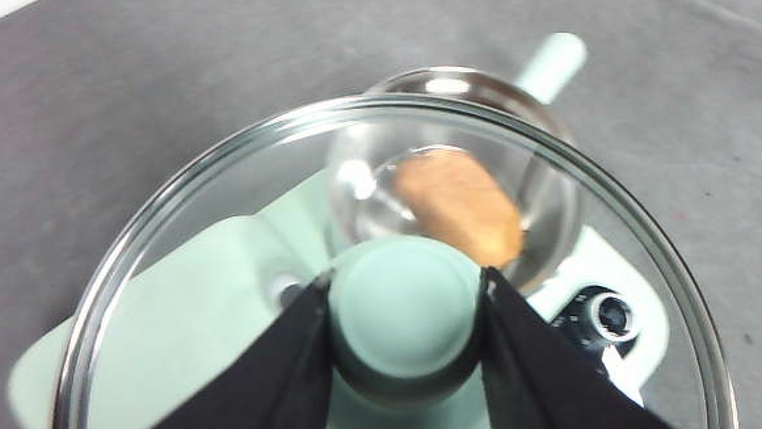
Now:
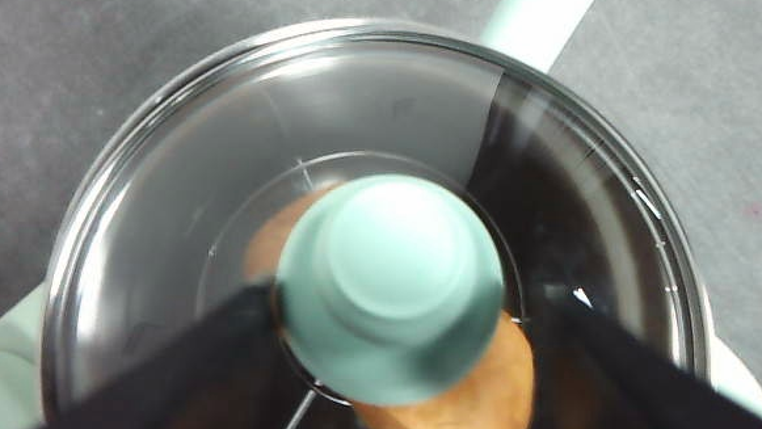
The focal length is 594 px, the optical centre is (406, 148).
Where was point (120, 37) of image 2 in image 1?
[297, 81]
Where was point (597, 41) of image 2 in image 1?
[585, 106]
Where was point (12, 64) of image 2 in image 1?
[236, 91]
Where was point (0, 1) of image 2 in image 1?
[230, 55]
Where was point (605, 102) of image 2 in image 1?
[588, 143]
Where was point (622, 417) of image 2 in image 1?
on the gripper
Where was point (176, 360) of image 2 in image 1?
on the gripper
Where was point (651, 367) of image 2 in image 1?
on the gripper
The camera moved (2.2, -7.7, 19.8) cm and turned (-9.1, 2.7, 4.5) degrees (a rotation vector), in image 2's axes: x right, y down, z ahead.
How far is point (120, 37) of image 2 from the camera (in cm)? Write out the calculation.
In image 1: (297, 81)
Lens distortion: small
Corrected for the turn = (297, 81) rotated by (9.1, -2.7, -4.5) degrees = (255, -8)
Disparity in x = 255 - 120 = 135 px
Pixels from centre = 255 - 406 = -151 px
Depth = (focal length * move right - pixels from centre * move ahead) / disparity = (594 * 2.2 - (-151) * 19.8) / 135 = (1306.8 - (-2989.8)) / 135 = 4296.6 / 135 = 31.8 cm
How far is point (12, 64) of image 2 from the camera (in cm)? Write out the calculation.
In image 1: (236, 91)
Lens distortion: small
Corrected for the turn = (236, 91) rotated by (9.1, -2.7, -4.5) degrees = (192, 7)
Disparity in x = 192 - 12 = 180 px
Pixels from centre = 192 - 406 = -214 px
Depth = (focal length * move right - pixels from centre * move ahead) / disparity = (594 * 2.2 - (-214) * 19.8) / 180 = (1306.8 - (-4237.2)) / 180 = 5544 / 180 = 30.8 cm
